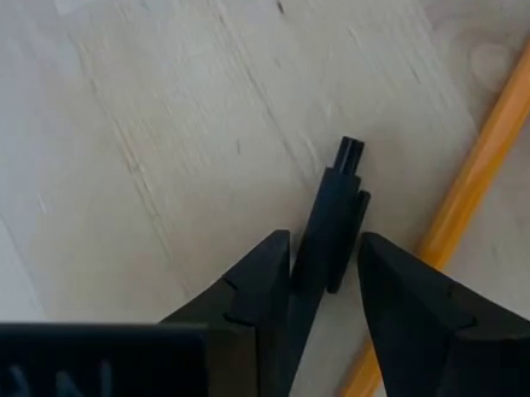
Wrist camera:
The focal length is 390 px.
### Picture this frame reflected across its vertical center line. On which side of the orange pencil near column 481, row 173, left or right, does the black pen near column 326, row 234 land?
right

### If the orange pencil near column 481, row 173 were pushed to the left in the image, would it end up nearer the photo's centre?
yes

